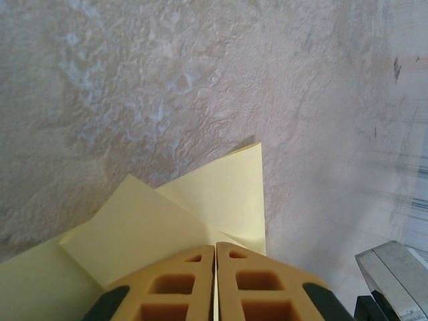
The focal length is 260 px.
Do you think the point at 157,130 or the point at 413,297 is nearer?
the point at 157,130

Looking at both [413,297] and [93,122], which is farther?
[413,297]

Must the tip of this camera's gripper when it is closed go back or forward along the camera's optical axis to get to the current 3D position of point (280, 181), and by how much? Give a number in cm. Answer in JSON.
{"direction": "forward", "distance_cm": 3.2}

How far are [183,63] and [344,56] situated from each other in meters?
0.126

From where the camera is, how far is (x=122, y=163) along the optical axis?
2.61 inches

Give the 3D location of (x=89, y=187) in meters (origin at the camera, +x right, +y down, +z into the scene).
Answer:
(-0.029, 0.007, 0.062)

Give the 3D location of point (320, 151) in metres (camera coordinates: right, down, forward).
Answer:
(0.065, -0.004, 0.154)

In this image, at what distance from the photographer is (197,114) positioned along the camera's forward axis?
8.2 cm

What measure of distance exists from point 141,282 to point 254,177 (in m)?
0.060

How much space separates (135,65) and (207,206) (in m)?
0.050

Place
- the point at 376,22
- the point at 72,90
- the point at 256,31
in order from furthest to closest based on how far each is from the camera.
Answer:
1. the point at 376,22
2. the point at 256,31
3. the point at 72,90

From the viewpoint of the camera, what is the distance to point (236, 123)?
96mm

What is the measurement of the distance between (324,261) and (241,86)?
6.34 inches

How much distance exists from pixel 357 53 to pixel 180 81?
0.149 metres

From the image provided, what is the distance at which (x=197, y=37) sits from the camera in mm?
77

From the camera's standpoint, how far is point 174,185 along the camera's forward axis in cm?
7.9

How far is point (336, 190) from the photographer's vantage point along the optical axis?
0.186 metres

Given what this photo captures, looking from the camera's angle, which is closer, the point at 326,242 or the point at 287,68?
the point at 287,68

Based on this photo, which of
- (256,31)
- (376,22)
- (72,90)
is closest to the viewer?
(72,90)

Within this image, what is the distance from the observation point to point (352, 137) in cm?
19.1

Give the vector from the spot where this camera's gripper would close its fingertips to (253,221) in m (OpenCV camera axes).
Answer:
(0.017, -0.007, 0.018)

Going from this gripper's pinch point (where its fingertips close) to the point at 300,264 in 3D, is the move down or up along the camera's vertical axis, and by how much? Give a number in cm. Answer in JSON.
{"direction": "down", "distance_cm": 3.2}

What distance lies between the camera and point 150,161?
7.2 cm

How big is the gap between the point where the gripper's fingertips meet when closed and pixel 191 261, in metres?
0.018

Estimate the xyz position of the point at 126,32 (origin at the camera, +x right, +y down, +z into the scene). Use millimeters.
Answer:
(-20, -30, 61)

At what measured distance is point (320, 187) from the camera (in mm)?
164

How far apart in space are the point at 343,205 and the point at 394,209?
0.808 ft
